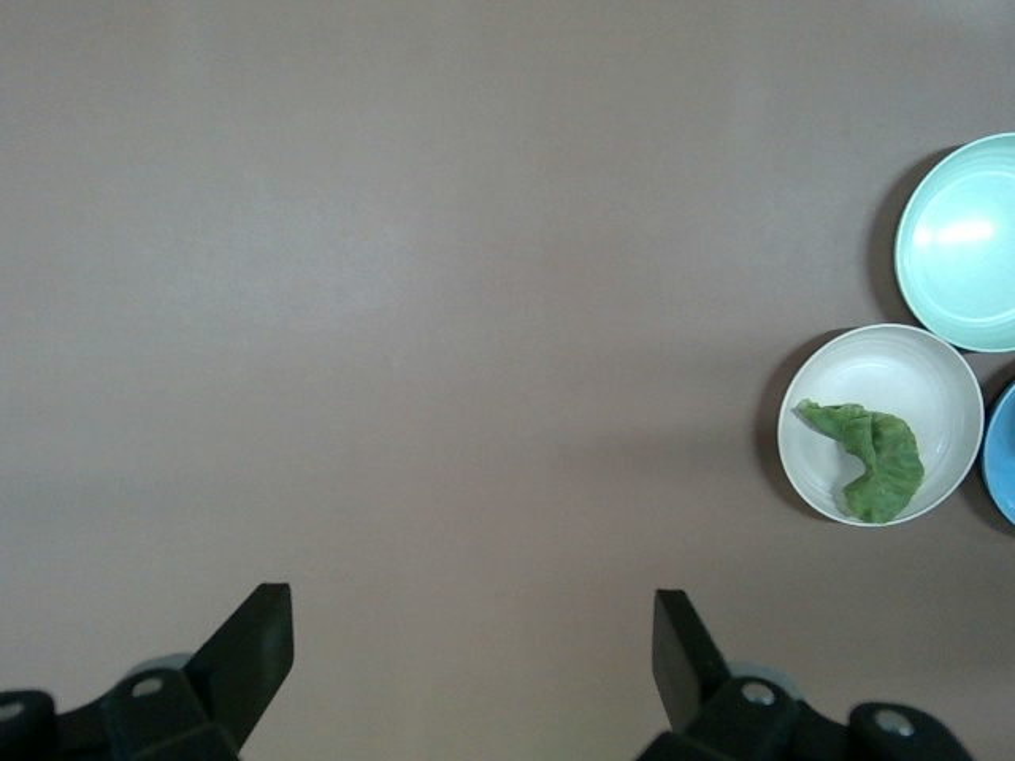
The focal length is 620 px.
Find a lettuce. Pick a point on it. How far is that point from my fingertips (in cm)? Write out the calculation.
Where the fingertips would meet: pixel (473, 619), depth ≈ 16.4 cm
Lettuce: pixel (868, 457), depth ≈ 58.6 cm
Forward = object depth − fingertip depth = 58.6 − 16.4 = 42.2 cm
Right of the fingertips ≈ 35.2 cm
Down from the fingertips ≈ 0.5 cm
Straight-line distance = √(forward² + right² + down²) = √(42.2² + 35.2² + 0.5²) = 55.0 cm
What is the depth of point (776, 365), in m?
0.602
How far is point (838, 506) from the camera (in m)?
0.605
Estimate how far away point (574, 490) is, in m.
0.620
